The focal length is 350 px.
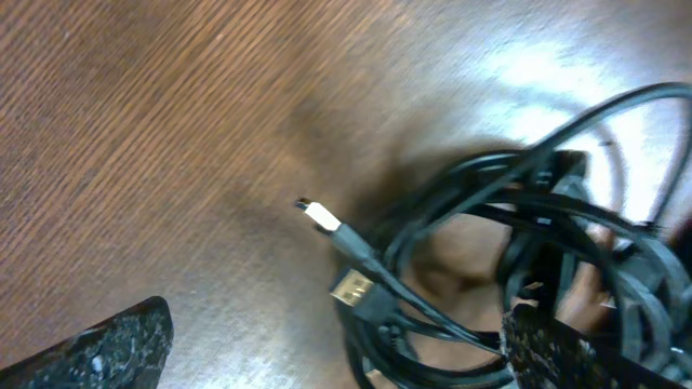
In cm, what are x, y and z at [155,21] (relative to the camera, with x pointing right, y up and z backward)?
(-6.7, 6.1, -12.1)

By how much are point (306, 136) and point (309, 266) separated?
5.7 centimetres

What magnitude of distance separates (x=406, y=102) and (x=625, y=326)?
0.16 m

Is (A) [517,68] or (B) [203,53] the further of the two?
(A) [517,68]

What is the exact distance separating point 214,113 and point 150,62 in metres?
0.03

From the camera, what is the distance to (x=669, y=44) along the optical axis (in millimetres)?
172

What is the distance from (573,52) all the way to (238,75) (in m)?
0.15

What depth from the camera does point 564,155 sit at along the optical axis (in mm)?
160

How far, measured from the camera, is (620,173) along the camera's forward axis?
18.5cm

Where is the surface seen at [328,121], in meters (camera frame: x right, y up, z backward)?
(-0.008, 0.030, -0.143)

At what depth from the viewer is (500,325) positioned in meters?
0.19

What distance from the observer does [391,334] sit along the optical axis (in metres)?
0.16

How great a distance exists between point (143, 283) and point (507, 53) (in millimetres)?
183

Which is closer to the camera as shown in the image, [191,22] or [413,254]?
[191,22]

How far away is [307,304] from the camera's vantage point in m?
0.16

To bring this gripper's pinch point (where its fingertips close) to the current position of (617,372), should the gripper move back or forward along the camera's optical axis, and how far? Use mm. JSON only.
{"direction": "back", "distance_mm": 33}

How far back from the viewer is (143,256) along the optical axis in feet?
0.46

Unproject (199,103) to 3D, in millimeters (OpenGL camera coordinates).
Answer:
(-55, 34, -131)

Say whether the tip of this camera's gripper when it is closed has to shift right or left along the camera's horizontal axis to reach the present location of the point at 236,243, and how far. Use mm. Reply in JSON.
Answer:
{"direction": "left", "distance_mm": 45}

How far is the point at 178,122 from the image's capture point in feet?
0.43

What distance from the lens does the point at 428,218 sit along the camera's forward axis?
0.15 m

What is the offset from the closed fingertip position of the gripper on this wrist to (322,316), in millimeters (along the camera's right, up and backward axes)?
(-10, -23, -69)

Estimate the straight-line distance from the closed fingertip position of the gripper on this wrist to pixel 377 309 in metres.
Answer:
0.06

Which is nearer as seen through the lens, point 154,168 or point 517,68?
point 154,168

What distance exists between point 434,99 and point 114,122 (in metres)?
0.12
